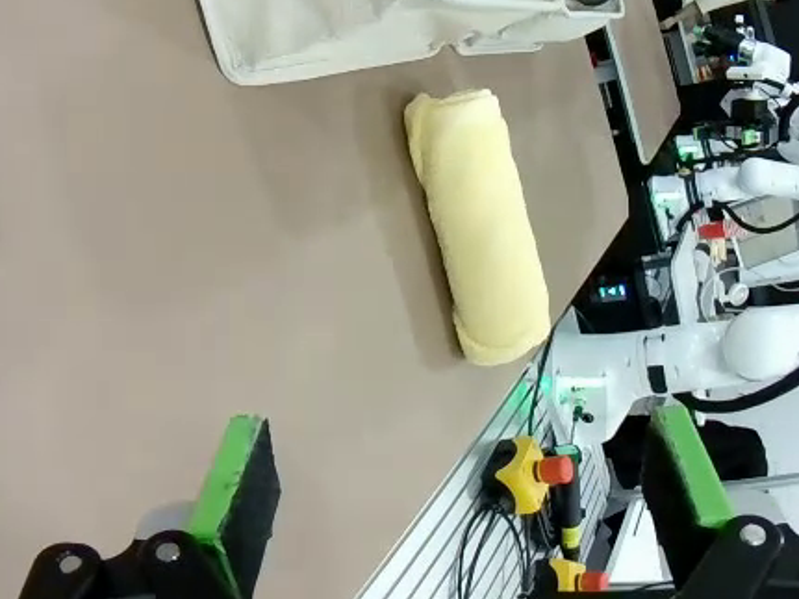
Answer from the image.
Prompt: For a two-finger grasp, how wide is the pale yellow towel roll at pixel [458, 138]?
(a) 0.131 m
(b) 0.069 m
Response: b

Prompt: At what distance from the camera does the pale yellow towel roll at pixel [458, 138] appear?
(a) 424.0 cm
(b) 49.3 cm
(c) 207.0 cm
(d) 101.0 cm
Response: b

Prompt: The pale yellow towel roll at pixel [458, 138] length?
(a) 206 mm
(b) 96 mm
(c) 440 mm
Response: a

